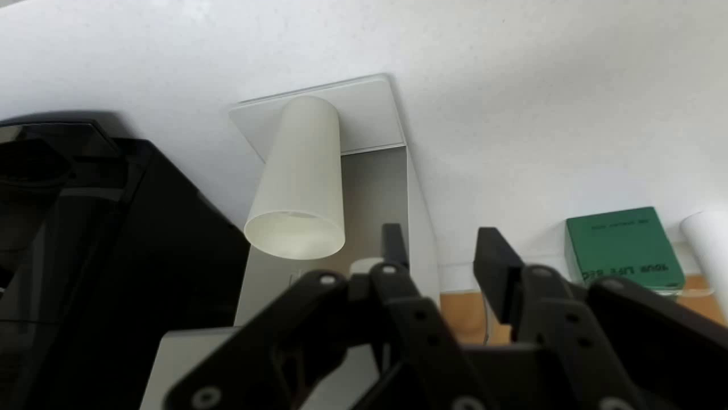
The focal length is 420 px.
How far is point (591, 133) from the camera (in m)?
0.48
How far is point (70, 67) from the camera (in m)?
0.43
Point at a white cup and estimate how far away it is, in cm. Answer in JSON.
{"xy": [301, 171], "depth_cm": 36.3}
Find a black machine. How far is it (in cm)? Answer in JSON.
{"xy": [154, 274], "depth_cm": 49.5}
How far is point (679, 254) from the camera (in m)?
0.65
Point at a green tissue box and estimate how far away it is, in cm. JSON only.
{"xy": [626, 244], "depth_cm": 57.0}
